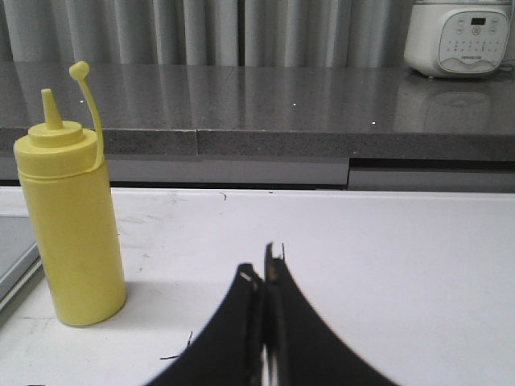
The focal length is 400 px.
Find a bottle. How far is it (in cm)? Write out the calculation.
Location: (72, 221)
Edge pixels: (48, 89), (93, 323)
Apparent span = √((93 − 48)² + (323 − 89)²) = 238 px
True span ≈ 20.0 cm
Depth = focal length × true span / apparent span = 400 × 20.0 / 238 = 33.6 cm
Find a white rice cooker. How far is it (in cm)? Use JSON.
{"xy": [459, 36], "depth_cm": 82.1}
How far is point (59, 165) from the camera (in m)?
0.289
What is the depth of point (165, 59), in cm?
113.0
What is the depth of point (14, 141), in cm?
57.6
